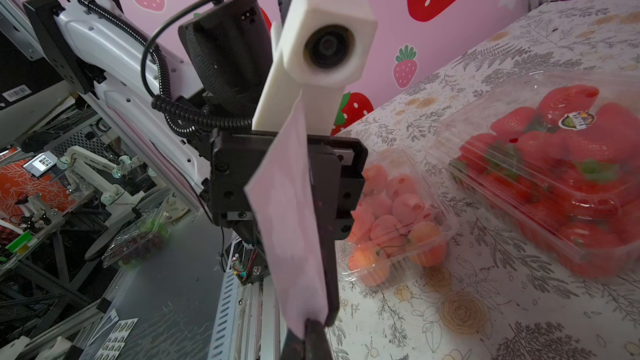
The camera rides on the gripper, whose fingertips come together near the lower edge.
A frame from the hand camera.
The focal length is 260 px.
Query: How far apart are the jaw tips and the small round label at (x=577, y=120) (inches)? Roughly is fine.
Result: Around 11 inches
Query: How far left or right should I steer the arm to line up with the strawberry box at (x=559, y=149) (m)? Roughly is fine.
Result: 0.23 metres to the right
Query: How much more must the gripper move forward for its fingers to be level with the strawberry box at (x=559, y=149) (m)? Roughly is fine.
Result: Around 0.17 metres
